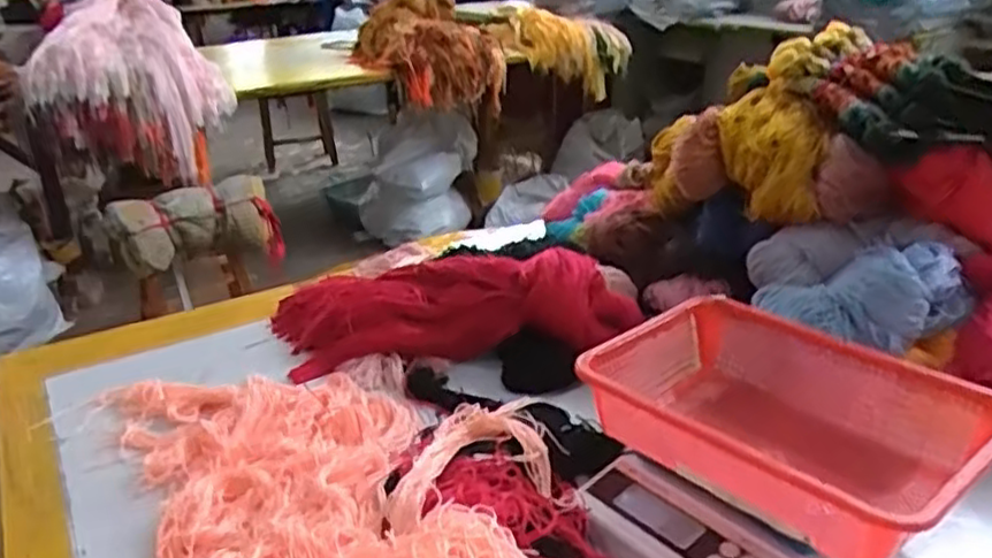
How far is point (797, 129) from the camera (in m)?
0.796
